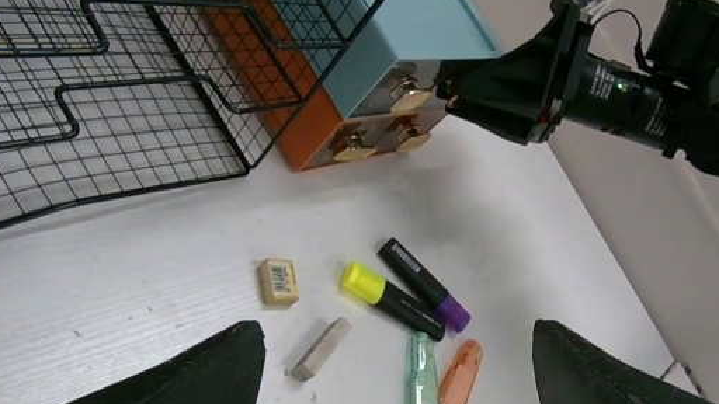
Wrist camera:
An instruction says 'move ___ from the purple-capped highlighter at column 398, row 257 to reach the tan eraser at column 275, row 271' in the camera's view. Which word would make it wrong, left or right?
right
Relative to the tan eraser, does the gripper go toward or away from it when sliding slightly right in the camera's view?
away from
If a level laser beam moves upward across the image from its bottom, which of the orange highlighter at column 457, row 386 or the tan eraser does it cross first?
the orange highlighter
